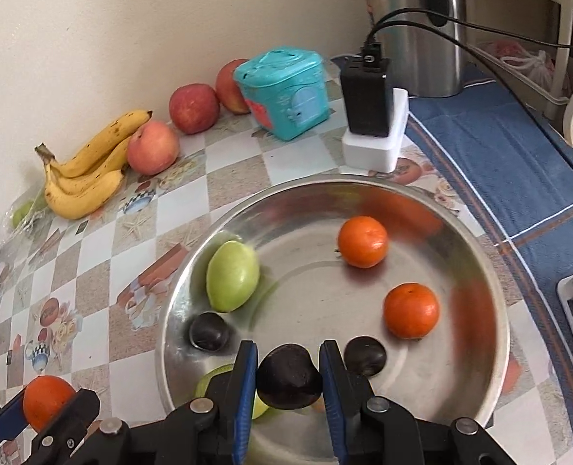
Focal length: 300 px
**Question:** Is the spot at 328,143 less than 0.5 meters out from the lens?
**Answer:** Yes.

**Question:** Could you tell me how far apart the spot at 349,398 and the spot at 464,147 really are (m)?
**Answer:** 0.279 meters.

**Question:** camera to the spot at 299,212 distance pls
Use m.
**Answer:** 0.240 meters.

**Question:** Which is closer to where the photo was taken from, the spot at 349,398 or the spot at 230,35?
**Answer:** The spot at 349,398.

